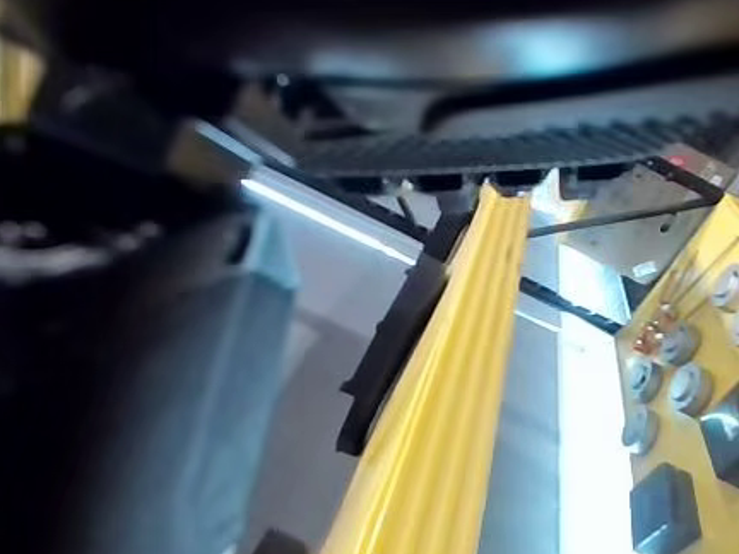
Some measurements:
Give the depth of the yellow table at pixel (x=431, y=489) relative to the camera.
A) 22.0 centimetres
B) 41.8 centimetres
C) 6.1 centimetres
D) 11.6 centimetres
-> A)
what depth is the spot at pixel (x=437, y=440) at
A) 40.6 centimetres
B) 68.4 centimetres
C) 24.1 centimetres
D) 14.3 centimetres
-> C)
Give me the range from the camera to the spot at pixel (x=255, y=36).
A) 2.6 centimetres
B) 1.4 centimetres
C) 5.0 centimetres
-> C)
Which is at a greater distance from the camera, the spot at pixel (x=262, y=122) or the spot at pixel (x=397, y=549)?
A) the spot at pixel (x=262, y=122)
B) the spot at pixel (x=397, y=549)
-> B)
How far away from the viewer does the spot at pixel (x=591, y=129) sit?
A) 9.6 centimetres
B) 3.0 centimetres
C) 5.4 centimetres
D) 17.1 centimetres
-> C)
